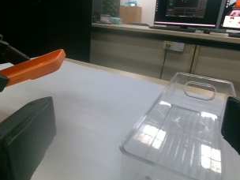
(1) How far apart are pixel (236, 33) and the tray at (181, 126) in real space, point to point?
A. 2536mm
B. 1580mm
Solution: B
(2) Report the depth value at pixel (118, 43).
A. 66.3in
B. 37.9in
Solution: A
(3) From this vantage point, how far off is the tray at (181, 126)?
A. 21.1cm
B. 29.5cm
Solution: B
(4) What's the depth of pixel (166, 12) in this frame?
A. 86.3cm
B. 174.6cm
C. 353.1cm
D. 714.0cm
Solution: B
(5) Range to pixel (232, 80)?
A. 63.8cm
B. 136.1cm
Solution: B
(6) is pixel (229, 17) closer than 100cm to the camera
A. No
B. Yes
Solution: A
